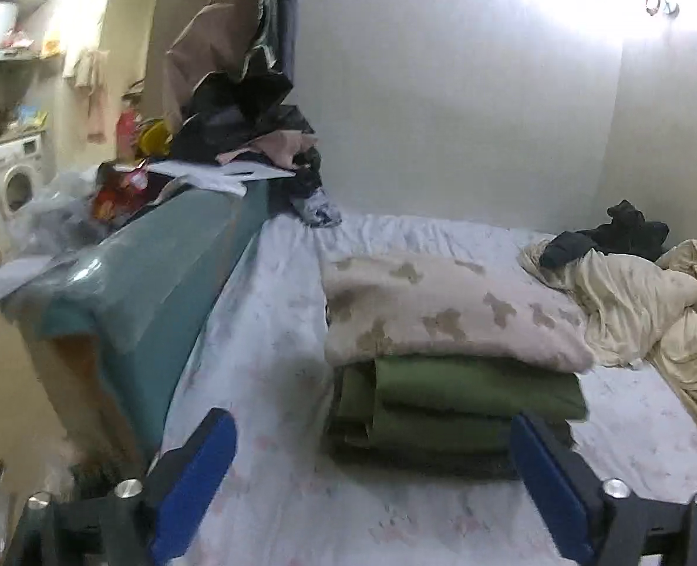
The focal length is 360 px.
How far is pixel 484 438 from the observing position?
1.040 feet

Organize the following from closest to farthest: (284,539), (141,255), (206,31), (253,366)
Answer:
(284,539) → (141,255) → (253,366) → (206,31)

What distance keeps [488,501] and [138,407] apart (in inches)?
15.39

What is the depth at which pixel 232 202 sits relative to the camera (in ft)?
2.01

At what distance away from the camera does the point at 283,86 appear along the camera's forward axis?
782 millimetres

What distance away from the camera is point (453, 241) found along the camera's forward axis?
1.18 meters

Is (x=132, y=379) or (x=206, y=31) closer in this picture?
(x=132, y=379)

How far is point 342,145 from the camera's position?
1318 millimetres

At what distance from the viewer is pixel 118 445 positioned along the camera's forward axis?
0.30 meters

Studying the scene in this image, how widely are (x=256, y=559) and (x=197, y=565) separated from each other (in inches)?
2.29

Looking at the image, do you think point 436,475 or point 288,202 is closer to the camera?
point 436,475

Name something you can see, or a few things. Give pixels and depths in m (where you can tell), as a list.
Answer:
- white floral sheet (382, 559): 0.268 m
- washing machine (15, 187)
- teal footboard (158, 289): 0.337 m

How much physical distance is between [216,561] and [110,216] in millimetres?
572

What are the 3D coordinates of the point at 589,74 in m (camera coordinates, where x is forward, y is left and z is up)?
(1.170, -1.065, 0.989)

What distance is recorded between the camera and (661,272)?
696 millimetres

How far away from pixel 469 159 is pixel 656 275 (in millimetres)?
870

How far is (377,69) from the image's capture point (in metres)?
1.20

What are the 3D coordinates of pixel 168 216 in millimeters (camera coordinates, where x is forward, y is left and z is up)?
(414, 228, 87)
